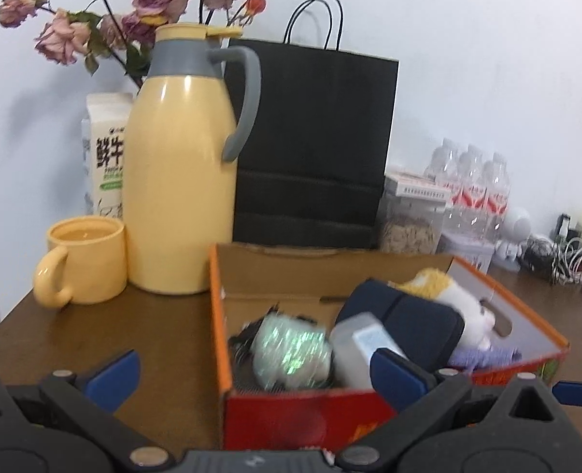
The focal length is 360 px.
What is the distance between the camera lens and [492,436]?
0.190 ft

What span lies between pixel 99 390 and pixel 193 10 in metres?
0.54

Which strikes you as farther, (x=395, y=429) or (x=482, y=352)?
(x=482, y=352)

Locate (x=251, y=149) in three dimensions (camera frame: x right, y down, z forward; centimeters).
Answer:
(-5.6, -12.9, 52.0)

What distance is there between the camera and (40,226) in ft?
2.04

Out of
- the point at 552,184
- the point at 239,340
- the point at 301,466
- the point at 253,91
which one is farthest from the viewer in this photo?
the point at 552,184

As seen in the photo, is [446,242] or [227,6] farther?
[446,242]

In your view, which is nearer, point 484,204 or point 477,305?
point 477,305

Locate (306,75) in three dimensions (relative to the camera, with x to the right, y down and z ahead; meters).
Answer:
(0.027, -0.237, 0.495)

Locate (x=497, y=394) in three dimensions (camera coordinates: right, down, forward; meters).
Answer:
(0.059, 0.042, 0.081)

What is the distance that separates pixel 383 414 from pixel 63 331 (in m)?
0.31

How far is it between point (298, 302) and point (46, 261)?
0.952 ft

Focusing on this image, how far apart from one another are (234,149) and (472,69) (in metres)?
0.55

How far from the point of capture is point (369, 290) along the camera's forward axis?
14.45 inches

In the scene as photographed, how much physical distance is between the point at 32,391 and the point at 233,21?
0.42 m

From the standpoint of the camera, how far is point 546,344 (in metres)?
0.29

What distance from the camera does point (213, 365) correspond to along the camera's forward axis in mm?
307

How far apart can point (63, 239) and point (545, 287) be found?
2.798 feet

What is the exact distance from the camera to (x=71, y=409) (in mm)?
65

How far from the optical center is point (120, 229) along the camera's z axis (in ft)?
1.26

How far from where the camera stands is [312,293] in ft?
1.44

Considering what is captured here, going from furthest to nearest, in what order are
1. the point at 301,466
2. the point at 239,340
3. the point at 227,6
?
the point at 227,6
the point at 239,340
the point at 301,466

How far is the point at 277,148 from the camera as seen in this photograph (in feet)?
1.72
